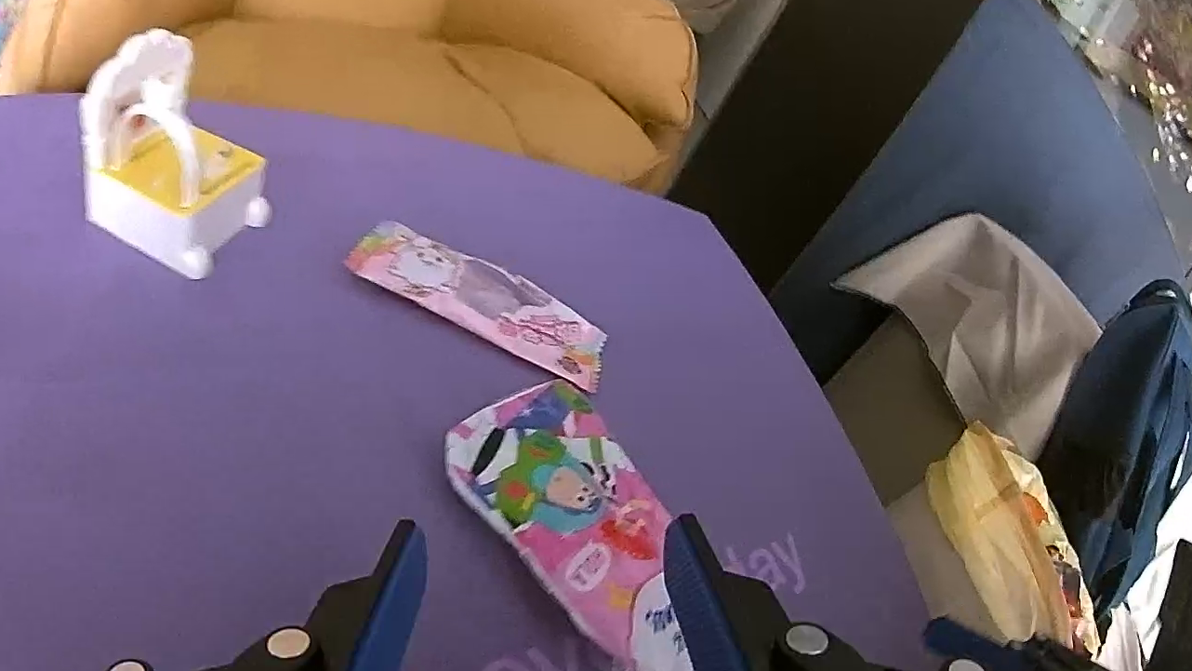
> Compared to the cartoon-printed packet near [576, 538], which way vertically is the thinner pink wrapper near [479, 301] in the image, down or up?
Up
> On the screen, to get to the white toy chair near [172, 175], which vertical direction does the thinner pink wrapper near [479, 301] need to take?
Up
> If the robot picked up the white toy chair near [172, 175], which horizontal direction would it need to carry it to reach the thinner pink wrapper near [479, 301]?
Right
